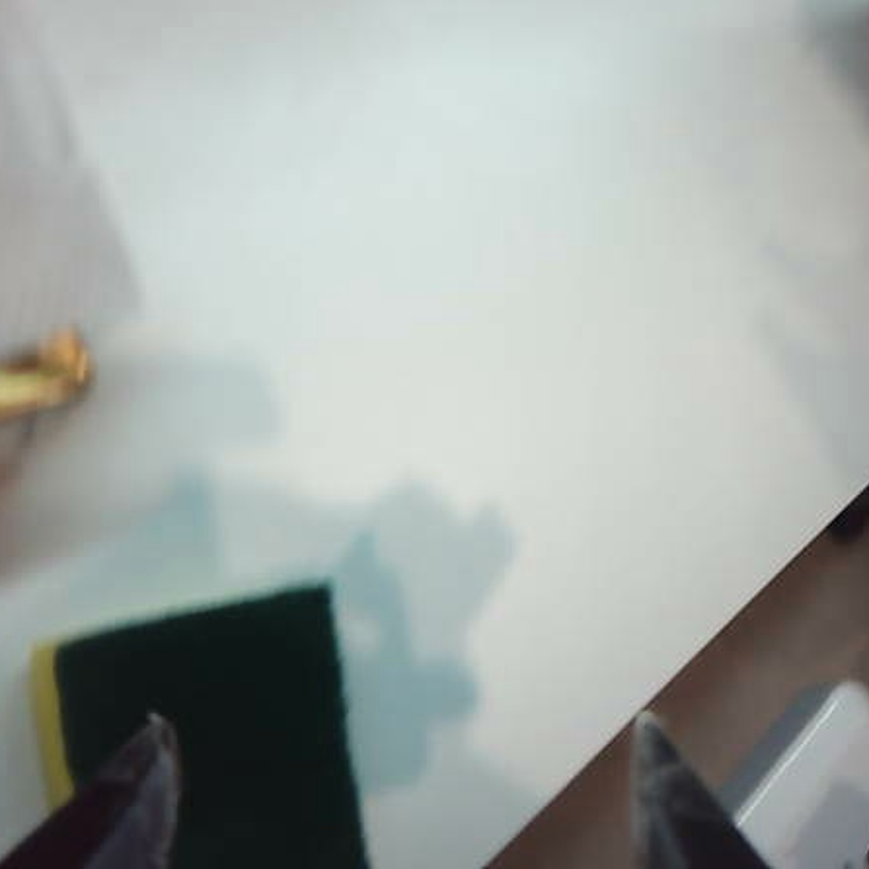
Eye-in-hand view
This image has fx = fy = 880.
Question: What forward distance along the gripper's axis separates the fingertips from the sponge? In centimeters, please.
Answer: 9.1 cm.

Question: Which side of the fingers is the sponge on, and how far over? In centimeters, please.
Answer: Left by 5.2 cm.

